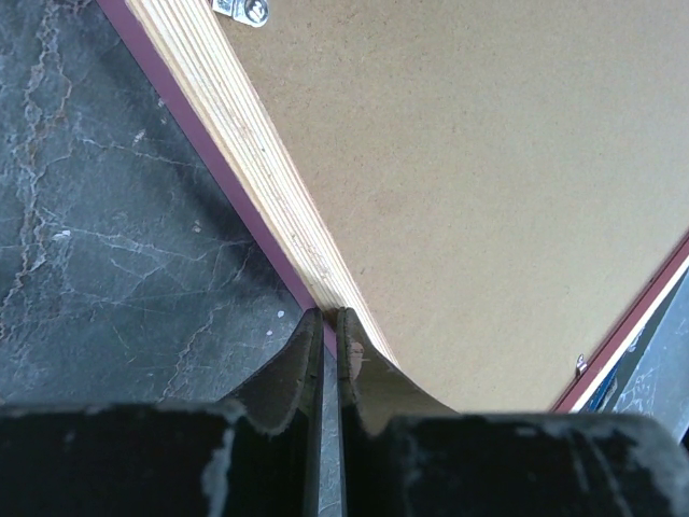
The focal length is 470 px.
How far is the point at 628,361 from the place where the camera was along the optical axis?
1.379 feet

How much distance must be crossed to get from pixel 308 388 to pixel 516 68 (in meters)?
0.161

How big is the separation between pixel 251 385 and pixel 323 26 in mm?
100

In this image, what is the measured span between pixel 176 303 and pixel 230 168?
0.152 feet

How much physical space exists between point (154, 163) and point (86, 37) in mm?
31

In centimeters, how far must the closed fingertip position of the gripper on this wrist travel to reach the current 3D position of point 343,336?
3.5

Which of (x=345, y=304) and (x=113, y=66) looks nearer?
(x=113, y=66)

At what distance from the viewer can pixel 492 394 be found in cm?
26.3

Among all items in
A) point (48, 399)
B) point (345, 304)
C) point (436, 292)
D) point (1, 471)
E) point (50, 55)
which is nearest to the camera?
point (1, 471)

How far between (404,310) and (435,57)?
9.6 centimetres

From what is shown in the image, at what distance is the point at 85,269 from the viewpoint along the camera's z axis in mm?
115

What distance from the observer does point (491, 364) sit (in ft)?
0.826

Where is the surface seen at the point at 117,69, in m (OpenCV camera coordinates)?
(-0.052, -0.043, 0.105)

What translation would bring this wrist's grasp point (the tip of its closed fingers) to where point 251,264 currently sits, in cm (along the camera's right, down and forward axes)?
(-2.4, -1.7, -0.4)

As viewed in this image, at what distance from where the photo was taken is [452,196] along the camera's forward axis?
188 mm

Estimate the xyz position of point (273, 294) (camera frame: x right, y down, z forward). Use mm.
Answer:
(-24, 12, 154)

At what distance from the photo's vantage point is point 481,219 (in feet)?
0.674

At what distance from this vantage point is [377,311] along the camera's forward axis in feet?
0.595

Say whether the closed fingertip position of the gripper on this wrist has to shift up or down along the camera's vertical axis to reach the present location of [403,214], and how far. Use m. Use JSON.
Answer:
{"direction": "up", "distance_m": 0.035}

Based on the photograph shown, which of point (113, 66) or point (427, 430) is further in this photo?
point (113, 66)

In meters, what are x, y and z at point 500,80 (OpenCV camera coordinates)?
(0.061, -0.070, 0.184)

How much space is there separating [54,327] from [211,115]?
0.219ft

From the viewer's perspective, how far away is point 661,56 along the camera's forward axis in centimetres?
25.8

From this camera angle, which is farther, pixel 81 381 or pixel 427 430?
pixel 81 381

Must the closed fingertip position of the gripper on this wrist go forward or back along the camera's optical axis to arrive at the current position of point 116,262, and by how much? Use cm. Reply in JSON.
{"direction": "back", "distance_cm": 3.0}

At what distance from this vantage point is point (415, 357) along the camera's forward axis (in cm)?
20.7

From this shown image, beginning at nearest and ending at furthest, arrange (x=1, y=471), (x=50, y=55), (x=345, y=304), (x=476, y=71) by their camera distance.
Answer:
(x=1, y=471)
(x=50, y=55)
(x=345, y=304)
(x=476, y=71)
